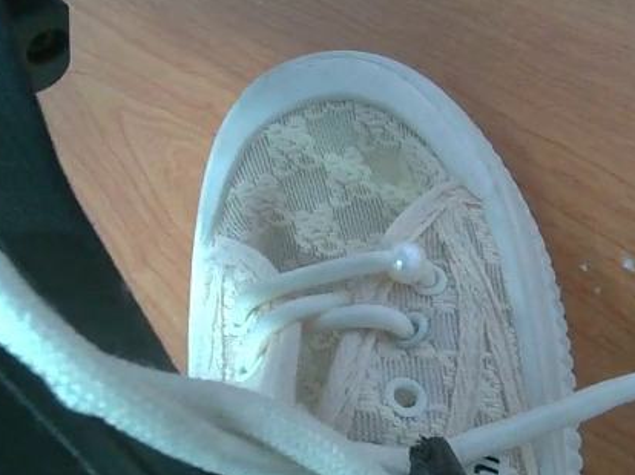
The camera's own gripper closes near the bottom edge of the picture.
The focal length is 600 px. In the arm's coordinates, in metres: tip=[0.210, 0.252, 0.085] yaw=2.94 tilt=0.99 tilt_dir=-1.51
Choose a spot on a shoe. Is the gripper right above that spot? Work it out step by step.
Shoe: pixel (375, 301)
Going straight down, the gripper lands at: (401, 470)
Error right in the picture ≈ -0.023 m
Error up in the picture ≈ 0.048 m
Picture right, in the arm's axes = (cos(yaw), sin(yaw)) = (cos(2.94), sin(2.94)) = (-0.980, 0.200)
Picture up, in the arm's axes = (-sin(yaw), cos(yaw)) = (-0.200, -0.980)
Move = error right × picture right + error up × picture up = -0.023 × (-0.980, 0.200) + 0.048 × (-0.200, -0.980) = (0.013, -0.052) m
Goal = tip + move = (0.210, 0.252) + (0.013, -0.052) = (0.223, 0.200) m
Distance to move = √(0.013² + (-0.052)²) = 0.054 m
Lined up (within 0.02 m)? 0.054 ≥ 0.02, so no
